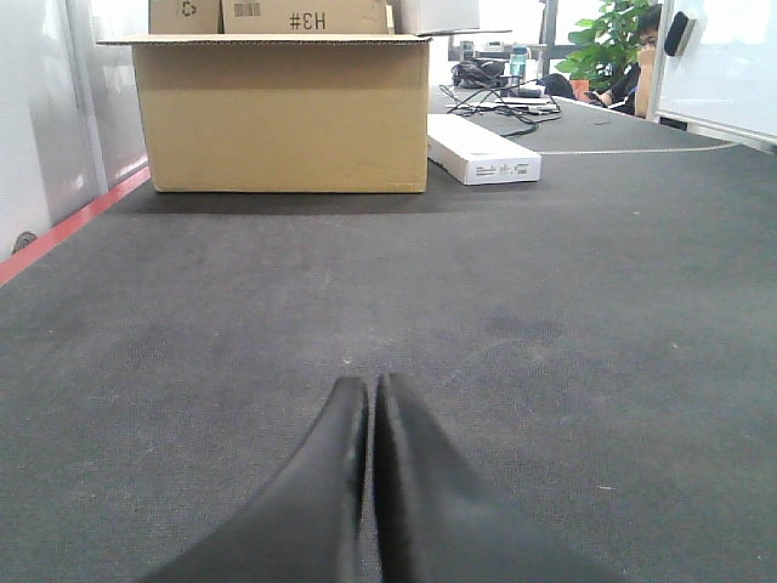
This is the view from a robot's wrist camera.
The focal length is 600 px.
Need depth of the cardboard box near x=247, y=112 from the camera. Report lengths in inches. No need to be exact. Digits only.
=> 37
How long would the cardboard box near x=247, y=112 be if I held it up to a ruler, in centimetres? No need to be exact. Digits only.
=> 44
